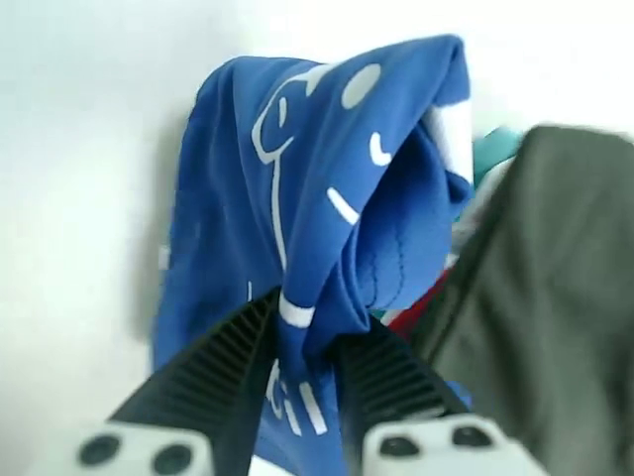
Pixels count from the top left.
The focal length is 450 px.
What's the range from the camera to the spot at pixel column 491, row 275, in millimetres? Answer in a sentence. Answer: In this image, the depth of the spot at pixel column 491, row 275 is roughly 182 mm.
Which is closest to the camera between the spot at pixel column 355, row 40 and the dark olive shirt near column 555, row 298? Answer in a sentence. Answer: From the camera's viewpoint, the closer of the spot at pixel column 355, row 40 and the dark olive shirt near column 555, row 298 is the dark olive shirt near column 555, row 298.
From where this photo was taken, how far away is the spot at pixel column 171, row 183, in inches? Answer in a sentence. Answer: From the lens, the spot at pixel column 171, row 183 is about 9.5 in away.
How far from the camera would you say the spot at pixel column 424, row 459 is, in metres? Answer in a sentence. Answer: From the viewpoint of this photo, the spot at pixel column 424, row 459 is 0.071 m away.
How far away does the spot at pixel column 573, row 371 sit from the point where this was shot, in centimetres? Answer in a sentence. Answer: The distance from the camera to the spot at pixel column 573, row 371 is 19.1 cm.
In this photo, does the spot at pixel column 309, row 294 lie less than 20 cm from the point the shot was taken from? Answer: yep
